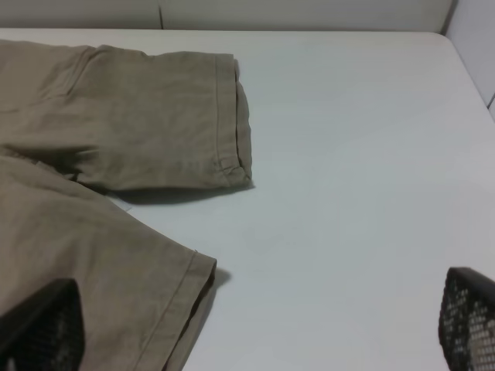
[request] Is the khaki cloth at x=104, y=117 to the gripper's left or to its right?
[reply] left
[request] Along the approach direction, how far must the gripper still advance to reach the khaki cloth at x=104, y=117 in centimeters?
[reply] 37.2
